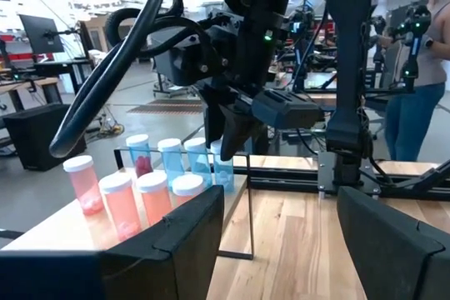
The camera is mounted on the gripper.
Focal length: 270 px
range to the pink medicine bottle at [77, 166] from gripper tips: 26 cm
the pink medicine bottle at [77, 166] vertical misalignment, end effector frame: down: 5 cm
